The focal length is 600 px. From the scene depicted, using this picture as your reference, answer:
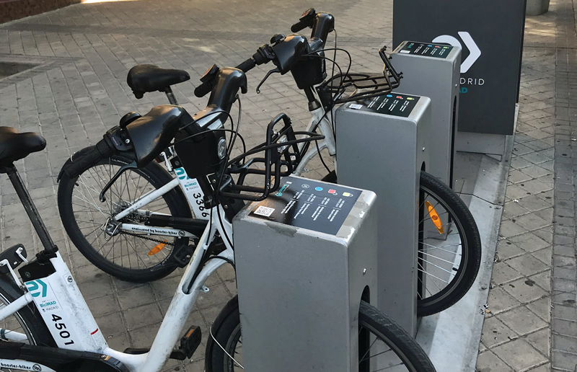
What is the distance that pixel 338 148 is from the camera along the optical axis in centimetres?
282

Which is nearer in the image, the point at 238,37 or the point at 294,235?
the point at 294,235

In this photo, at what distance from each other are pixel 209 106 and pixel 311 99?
112 cm

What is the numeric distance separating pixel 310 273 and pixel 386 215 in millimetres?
982

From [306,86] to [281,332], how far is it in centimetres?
142

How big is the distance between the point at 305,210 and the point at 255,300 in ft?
1.22

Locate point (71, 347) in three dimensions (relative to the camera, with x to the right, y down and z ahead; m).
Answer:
(-0.95, 0.71, 2.61)

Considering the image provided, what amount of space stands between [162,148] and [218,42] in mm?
7308

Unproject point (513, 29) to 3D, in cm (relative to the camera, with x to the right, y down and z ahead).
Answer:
(171, -119, 453)

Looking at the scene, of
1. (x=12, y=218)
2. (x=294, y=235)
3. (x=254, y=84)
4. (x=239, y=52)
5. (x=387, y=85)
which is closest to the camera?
(x=294, y=235)

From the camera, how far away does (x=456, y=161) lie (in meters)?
4.98

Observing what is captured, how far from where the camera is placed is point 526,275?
3602mm

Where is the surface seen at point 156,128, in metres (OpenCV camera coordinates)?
(-0.40, -0.17, 1.81)

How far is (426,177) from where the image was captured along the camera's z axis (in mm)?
2936

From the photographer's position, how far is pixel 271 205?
206cm

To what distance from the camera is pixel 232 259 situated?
2309 mm

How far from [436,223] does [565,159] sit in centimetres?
238

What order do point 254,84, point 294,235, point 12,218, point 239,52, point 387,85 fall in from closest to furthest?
point 294,235
point 387,85
point 12,218
point 254,84
point 239,52

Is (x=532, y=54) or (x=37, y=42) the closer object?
(x=532, y=54)

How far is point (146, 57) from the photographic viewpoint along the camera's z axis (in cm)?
811

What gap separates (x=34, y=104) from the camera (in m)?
6.68

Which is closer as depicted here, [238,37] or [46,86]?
[46,86]

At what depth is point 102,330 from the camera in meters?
3.30
